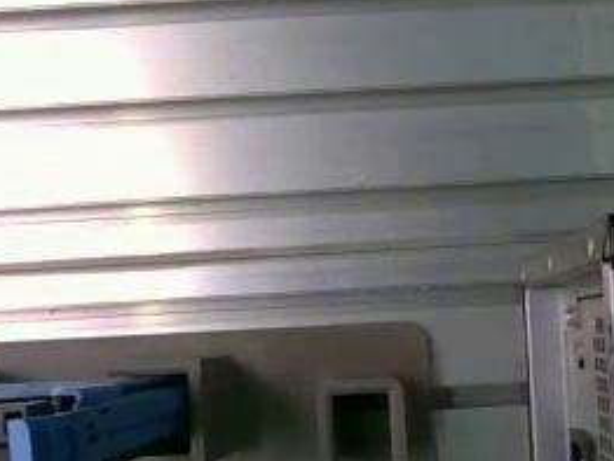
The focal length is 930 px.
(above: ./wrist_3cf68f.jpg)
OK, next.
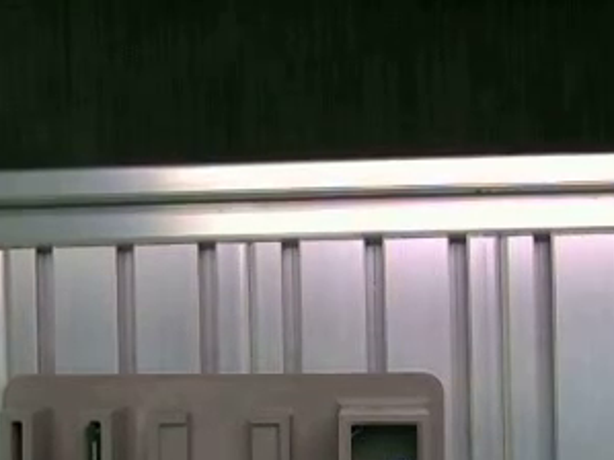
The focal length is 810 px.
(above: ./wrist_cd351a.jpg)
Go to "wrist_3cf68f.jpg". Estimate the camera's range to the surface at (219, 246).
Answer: 374 mm
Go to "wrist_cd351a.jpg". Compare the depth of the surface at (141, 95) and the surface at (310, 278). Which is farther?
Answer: The surface at (141, 95)
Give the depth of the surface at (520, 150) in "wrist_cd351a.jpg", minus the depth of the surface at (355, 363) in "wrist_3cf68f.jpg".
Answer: 832 mm
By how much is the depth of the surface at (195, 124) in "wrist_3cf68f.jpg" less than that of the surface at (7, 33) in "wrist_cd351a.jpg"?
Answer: 887 mm
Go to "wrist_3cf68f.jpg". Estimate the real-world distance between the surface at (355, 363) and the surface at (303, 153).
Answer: 86 mm
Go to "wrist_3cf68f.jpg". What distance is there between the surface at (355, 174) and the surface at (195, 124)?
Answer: 66 mm
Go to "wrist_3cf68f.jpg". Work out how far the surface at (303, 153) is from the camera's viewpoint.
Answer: 374 mm
